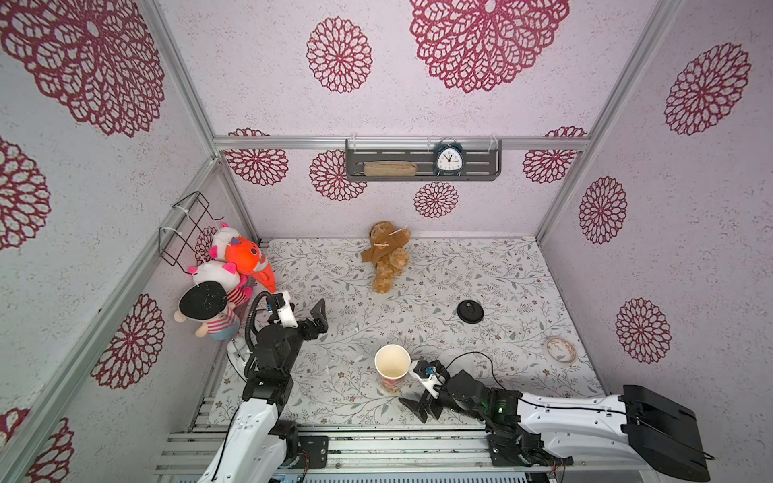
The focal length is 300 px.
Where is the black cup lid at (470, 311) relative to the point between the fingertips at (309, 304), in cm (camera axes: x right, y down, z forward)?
48.8, 4.9, 20.1
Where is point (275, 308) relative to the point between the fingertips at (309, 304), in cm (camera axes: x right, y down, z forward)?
-3.9, -1.0, -14.8
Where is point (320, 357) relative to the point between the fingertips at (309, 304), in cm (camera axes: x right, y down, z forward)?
0.5, 17.6, 11.1
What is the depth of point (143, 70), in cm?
69.7
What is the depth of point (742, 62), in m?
0.570
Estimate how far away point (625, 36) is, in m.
0.759
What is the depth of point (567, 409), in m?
0.524
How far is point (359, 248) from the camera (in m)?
1.213
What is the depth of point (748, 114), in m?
0.563
